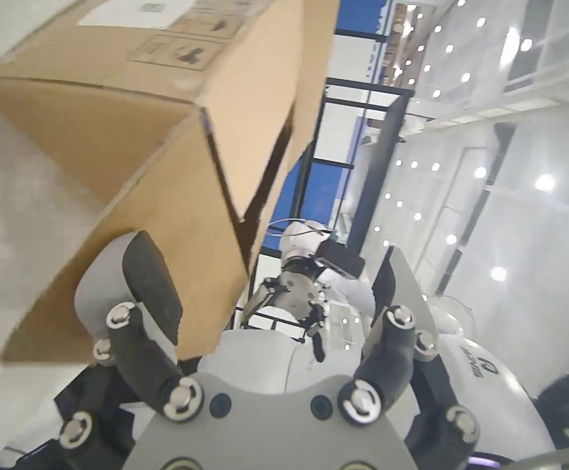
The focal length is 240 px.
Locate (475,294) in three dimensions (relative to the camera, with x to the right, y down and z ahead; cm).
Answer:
(357.9, 111.4, 445.9)

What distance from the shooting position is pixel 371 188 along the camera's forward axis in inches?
43.80

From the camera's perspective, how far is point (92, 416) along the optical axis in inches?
2.40

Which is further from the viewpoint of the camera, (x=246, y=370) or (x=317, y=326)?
(x=246, y=370)

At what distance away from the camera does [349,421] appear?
5.5 cm

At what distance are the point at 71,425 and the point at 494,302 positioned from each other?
5648 millimetres

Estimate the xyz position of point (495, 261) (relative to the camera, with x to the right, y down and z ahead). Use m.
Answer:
(3.734, 0.472, 4.207)

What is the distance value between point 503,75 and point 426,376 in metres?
5.626

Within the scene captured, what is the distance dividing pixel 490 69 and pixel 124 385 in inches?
231.54

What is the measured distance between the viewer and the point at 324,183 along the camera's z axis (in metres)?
3.169

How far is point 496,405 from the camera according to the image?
1.082ft

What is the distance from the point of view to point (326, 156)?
9.957 feet

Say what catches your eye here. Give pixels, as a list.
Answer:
- cardboard (132,136)

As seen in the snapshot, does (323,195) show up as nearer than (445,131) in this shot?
Yes

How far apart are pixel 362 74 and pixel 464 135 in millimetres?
3445

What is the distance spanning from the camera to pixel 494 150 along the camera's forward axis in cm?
428.9

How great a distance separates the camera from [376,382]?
0.065 meters

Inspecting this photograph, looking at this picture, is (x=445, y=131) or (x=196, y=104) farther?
(x=445, y=131)
